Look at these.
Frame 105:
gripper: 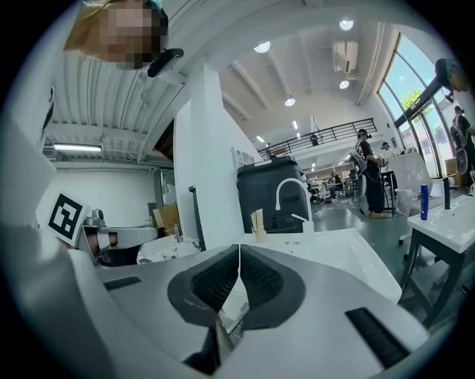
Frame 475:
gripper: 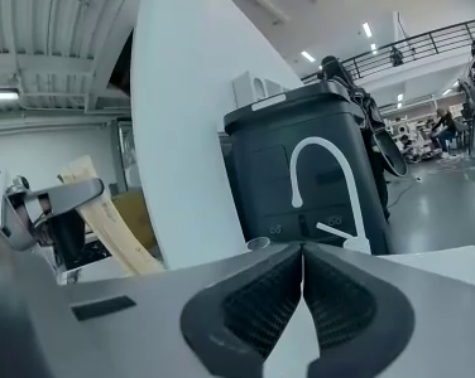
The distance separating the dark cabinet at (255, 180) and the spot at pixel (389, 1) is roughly six thousand thirty-eight millimetres.
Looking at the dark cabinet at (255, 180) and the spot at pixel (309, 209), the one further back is the dark cabinet at (255, 180).
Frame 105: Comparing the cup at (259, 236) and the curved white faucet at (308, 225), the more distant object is the cup.
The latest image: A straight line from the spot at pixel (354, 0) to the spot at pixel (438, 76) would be three thousand one hundred thirty-nine millimetres long.
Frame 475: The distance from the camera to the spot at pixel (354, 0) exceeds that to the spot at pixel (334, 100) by two thousand two hundred seventy-seven millimetres.
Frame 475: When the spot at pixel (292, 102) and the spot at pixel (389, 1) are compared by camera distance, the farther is the spot at pixel (389, 1).
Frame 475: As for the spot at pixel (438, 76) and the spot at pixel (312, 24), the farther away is the spot at pixel (312, 24).
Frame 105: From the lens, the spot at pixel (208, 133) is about seven hundred thirty-three millimetres away.
